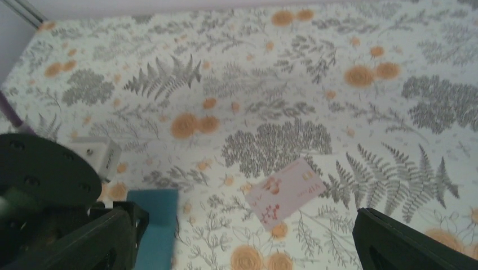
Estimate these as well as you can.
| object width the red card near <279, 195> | 0.053 meters. |
